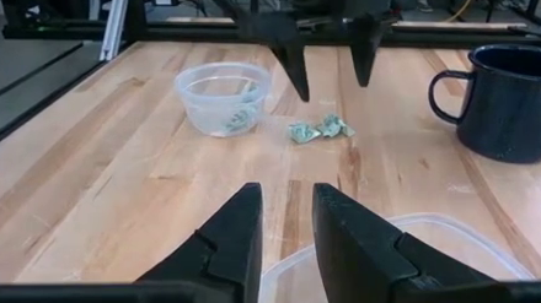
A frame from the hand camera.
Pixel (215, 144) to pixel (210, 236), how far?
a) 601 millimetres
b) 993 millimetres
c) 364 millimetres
c
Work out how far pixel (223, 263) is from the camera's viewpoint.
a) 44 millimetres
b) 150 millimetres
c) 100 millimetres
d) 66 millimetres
d
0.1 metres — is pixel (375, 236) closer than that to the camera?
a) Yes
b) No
a
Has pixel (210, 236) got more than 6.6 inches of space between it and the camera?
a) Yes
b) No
b
